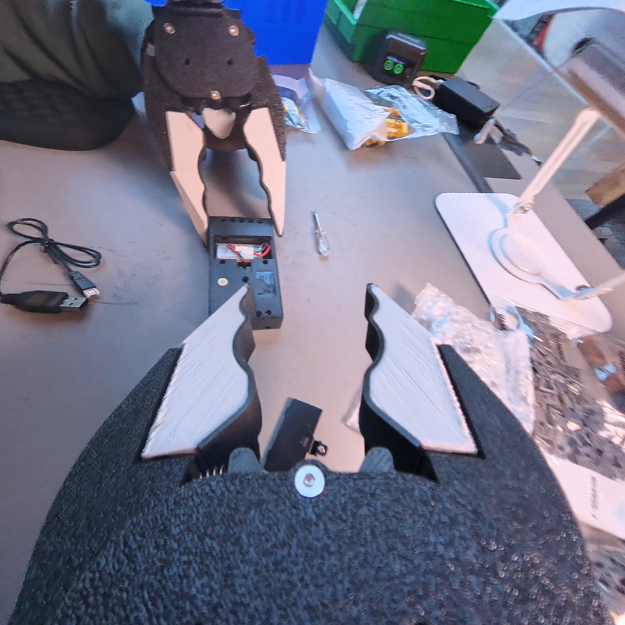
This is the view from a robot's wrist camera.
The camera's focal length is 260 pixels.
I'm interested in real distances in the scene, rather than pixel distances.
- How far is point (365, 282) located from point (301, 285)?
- 6.9 centimetres
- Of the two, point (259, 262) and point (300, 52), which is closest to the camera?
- point (259, 262)
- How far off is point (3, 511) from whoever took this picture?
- 14.5 centimetres
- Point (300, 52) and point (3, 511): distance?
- 62.9 centimetres
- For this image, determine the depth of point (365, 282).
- 27.2 centimetres
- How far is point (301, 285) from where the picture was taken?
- 25.2 centimetres
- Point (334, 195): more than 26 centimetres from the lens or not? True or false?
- true
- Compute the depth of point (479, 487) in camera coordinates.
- 5.4 centimetres
